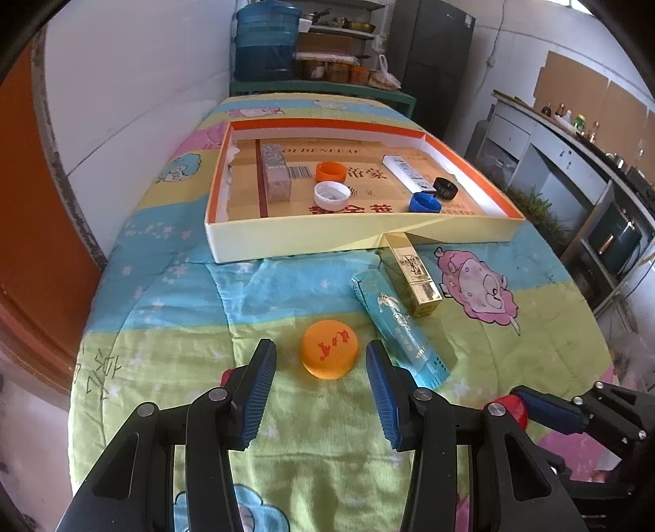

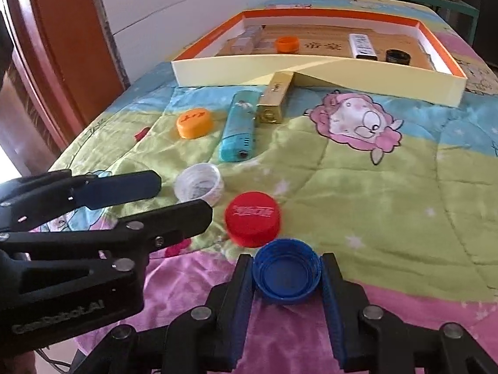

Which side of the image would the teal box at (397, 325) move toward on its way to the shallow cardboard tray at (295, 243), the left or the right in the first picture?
left

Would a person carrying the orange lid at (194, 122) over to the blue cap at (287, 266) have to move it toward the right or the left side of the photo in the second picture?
right

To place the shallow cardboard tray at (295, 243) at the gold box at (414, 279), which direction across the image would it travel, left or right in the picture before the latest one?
right

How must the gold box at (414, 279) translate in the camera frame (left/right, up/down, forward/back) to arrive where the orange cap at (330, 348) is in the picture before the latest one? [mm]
53 mm to the left, 34 mm down, 28 mm back

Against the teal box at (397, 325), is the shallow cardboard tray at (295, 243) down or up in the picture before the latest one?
up

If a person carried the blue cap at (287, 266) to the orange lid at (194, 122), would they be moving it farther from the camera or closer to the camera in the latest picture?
farther

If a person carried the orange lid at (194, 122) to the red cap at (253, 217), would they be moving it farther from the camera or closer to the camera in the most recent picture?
closer

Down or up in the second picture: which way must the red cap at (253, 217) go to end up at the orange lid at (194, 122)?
up

